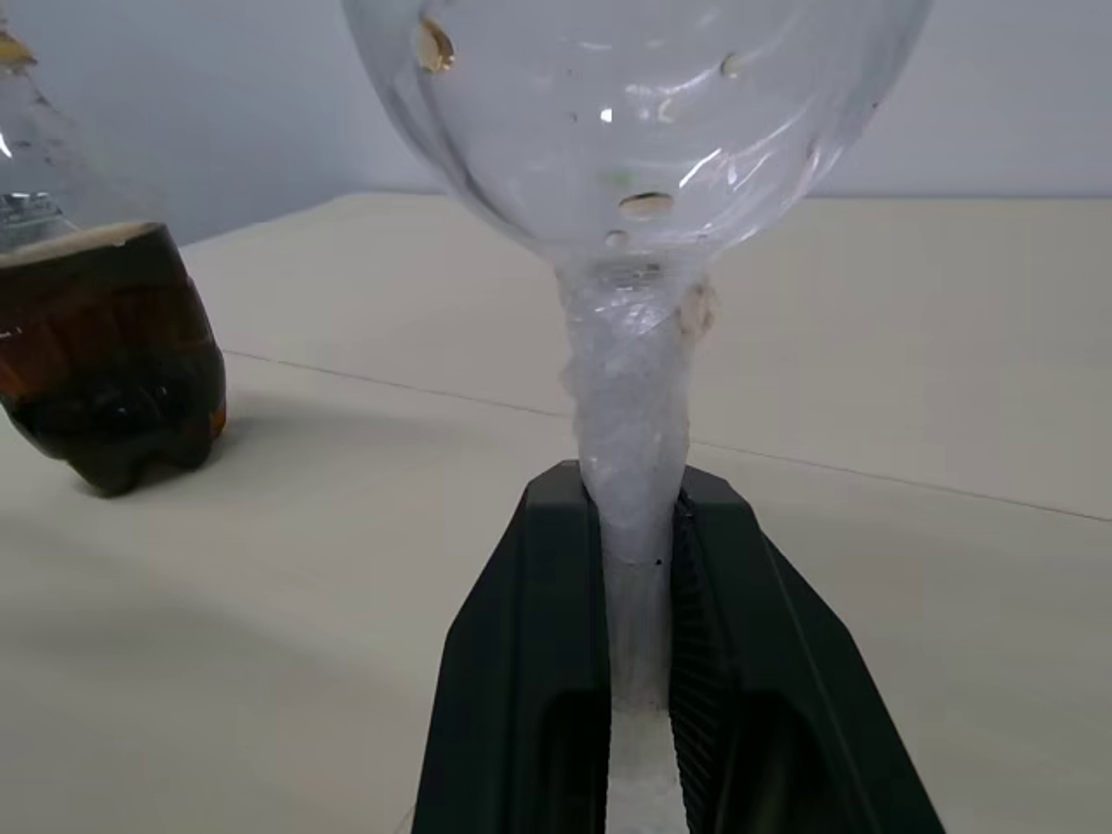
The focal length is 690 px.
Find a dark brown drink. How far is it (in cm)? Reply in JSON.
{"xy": [110, 355], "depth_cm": 23.3}
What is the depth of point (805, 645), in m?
0.062
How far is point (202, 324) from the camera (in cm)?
26.1
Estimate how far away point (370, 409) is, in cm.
29.2
